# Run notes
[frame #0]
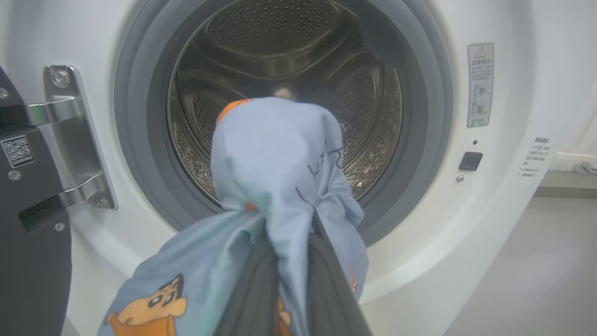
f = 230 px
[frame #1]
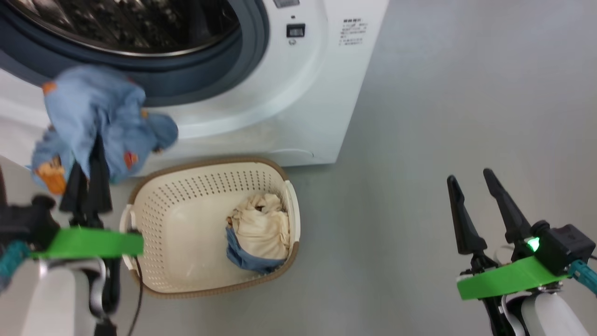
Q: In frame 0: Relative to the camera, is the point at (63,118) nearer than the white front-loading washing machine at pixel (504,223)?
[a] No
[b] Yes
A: [b]
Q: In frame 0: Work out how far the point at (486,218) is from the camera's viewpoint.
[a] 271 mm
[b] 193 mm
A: [a]
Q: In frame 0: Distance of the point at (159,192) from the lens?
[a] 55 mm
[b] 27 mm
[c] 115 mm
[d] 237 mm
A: [d]
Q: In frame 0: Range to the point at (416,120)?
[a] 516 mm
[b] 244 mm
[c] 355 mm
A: [b]
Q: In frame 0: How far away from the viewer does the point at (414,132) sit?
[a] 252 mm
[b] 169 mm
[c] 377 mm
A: [a]
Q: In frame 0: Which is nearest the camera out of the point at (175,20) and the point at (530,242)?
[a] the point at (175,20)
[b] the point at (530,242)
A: [a]
